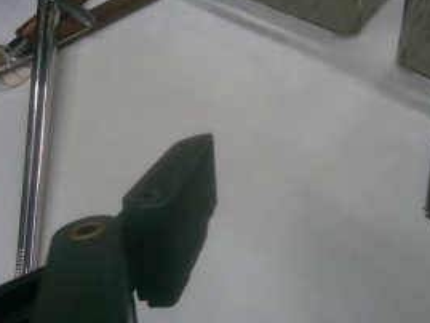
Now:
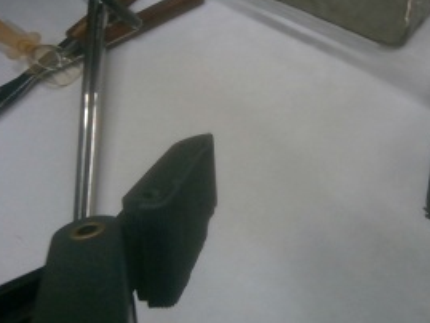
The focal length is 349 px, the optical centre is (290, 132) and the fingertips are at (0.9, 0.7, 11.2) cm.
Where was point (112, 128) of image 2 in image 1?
[62, 128]
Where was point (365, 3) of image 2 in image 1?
out of view
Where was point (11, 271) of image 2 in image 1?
out of view
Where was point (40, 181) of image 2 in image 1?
out of view
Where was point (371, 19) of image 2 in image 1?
[324, 9]
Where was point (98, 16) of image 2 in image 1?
[48, 14]
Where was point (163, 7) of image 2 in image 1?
[118, 3]
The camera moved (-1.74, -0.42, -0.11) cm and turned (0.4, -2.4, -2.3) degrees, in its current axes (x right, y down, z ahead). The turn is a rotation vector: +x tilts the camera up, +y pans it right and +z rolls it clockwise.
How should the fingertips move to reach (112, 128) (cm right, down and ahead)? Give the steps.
Same point in image 1: (62, 128)
Lens distortion: small
With the camera's turn undone = (62, 128) rotated by (-0.4, 2.4, 2.3) degrees = (83, 122)
Shift in x = 83 − 112 = -29 px
Pixels from centre = 83 − 290 = -207 px
Depth = (focal length × move right − pixels from centre × move ahead) ÷ shift = (349 × (-1.74) − (-207) × (-0.11)) ÷ (-29) = (-607.26 − 22.77) ÷ (-29) = -630.03 ÷ (-29) = 21.7 cm
Right of the camera = (x − centre x) × depth ÷ focal length = (112 − 290) × 21.7 ÷ 349 = -11.1 cm
Down from the camera = (y − centre y) × depth ÷ focal length = (128 − 132) × 21.7 ÷ 349 = -0.2 cm
Offset = (right, down, depth) − fingertips = (-11.1, -0.2, 21.7) − (0.9, 0.7, 11.2) = (-12.0, -0.9, 10.5) cm
Is that point where the fingertips would close? no
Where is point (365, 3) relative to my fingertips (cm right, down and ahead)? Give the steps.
Same point in image 1: out of view, so can't triangulate
Estimated depth ≈ 21.2 cm
Right of the camera = (x − centre x) × depth ÷ focal length = (365 − 290) × 21.2 ÷ 349 = 4.6 cm
Down from the camera = (y − centre y) × depth ÷ focal length = (3 − 132) × 21.2 ÷ 349 = -7.8 cm
Offset = (right, down, depth) − fingertips = (4.6, -7.8, 21.2) − (0.9, 0.7, 11.2) = (3.7, -8.5, 10.0) cm
Is that point where the fingertips would close? no
